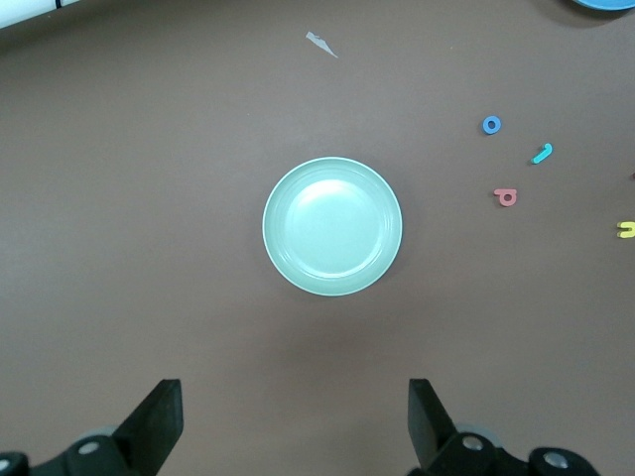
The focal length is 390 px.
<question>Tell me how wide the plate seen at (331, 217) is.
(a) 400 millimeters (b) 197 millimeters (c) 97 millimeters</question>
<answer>(b)</answer>
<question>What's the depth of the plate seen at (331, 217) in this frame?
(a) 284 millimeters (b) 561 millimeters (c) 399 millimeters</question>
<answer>(b)</answer>
